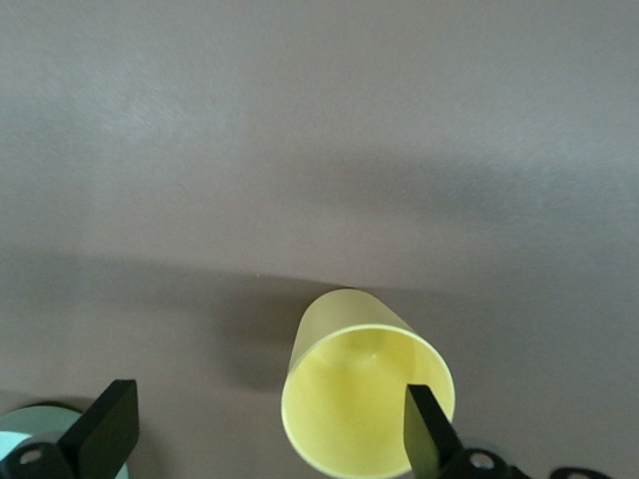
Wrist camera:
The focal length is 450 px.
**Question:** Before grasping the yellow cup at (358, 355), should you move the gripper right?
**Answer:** yes

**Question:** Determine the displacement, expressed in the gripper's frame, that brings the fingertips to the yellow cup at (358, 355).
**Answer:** right 1.8 in, down 0.8 in, forward 4.5 in

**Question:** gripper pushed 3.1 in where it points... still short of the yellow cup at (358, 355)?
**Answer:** yes

